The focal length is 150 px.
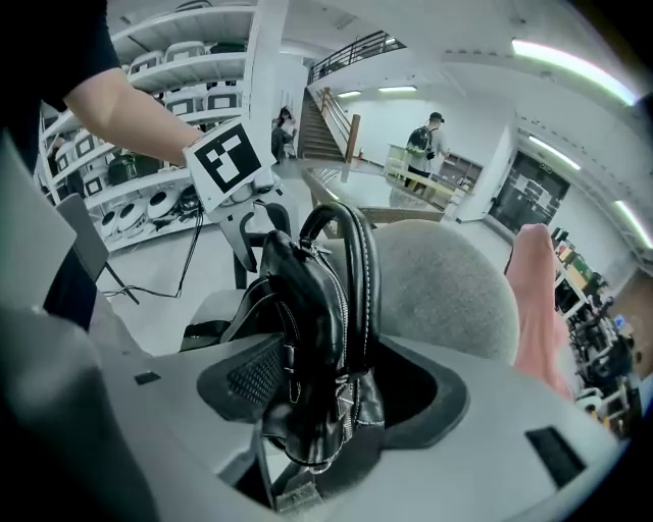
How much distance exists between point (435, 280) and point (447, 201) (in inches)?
142.05

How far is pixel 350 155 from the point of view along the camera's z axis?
11.945ft

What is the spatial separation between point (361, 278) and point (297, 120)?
12.819 feet

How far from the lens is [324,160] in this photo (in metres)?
3.549

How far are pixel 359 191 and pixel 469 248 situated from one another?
57.2 cm

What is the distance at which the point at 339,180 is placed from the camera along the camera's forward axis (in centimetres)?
71.8

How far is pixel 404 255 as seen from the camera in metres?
0.219

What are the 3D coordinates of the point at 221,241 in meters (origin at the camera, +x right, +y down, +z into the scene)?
(-0.934, -0.172, 1.207)

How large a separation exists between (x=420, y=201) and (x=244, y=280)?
913 millimetres

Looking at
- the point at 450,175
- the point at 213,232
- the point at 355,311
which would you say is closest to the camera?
the point at 355,311

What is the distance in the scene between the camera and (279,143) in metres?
2.374

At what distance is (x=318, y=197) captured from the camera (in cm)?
61.9

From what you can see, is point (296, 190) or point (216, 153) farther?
point (296, 190)

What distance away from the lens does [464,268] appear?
147mm

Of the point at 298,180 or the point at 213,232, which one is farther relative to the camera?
the point at 298,180

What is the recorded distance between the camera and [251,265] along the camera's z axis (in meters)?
0.210

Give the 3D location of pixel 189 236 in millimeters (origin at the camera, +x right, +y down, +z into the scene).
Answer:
(-1222, -218, 1088)
